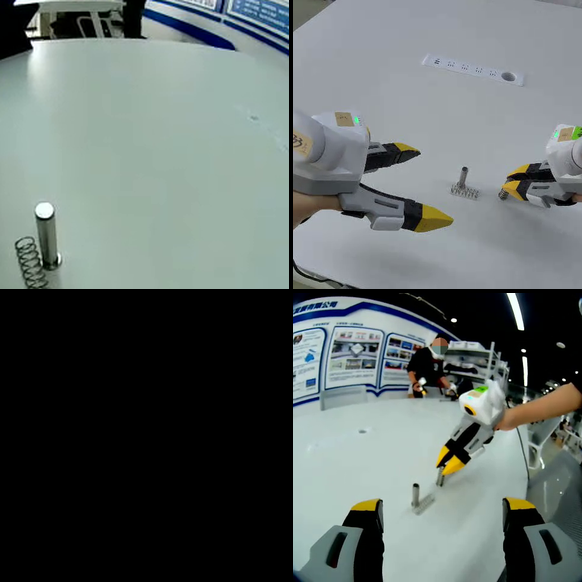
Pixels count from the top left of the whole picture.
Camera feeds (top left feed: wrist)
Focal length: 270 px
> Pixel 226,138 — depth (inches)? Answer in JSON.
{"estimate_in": 14.8}
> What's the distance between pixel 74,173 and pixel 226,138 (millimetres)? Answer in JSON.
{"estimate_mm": 223}
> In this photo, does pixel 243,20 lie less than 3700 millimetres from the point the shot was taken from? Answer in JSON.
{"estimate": true}
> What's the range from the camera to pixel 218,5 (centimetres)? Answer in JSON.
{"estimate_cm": 259.3}
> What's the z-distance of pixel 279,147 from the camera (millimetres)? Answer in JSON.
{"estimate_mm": 401}
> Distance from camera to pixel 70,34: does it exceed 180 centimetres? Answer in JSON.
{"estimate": true}
